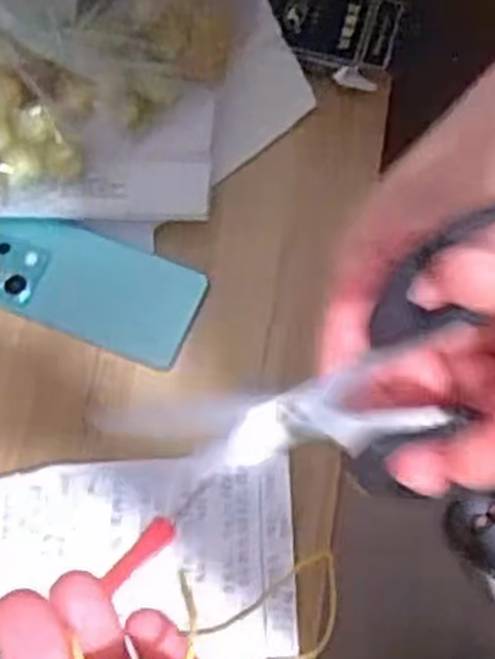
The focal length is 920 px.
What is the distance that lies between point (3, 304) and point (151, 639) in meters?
0.458

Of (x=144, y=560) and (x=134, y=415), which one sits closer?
(x=144, y=560)

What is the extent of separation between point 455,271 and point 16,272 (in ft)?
1.611

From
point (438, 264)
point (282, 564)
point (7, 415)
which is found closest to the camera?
point (438, 264)

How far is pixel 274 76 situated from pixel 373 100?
0.077 m

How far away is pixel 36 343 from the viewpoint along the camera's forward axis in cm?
66.1

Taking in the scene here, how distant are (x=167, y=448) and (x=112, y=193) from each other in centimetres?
18.6

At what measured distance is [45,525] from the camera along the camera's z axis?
59.0 cm

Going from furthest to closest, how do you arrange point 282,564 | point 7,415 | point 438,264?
point 7,415, point 282,564, point 438,264

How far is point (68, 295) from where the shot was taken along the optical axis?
2.093ft

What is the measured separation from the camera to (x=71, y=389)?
66.6cm

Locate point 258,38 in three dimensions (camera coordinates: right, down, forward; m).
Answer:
(0.008, -0.209, 0.653)

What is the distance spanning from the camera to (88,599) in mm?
218

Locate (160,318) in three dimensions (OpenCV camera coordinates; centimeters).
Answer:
(-5.9, -0.8, 62.8)

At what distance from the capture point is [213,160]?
650mm

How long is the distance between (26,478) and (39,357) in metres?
0.097

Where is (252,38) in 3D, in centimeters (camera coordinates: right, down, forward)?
(0.4, -20.8, 65.0)

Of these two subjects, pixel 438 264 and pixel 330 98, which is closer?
pixel 438 264

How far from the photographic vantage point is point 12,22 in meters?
0.538

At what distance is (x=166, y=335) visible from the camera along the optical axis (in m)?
0.624

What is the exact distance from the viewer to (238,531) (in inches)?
22.63

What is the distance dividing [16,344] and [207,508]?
19.1cm

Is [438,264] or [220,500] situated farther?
[220,500]
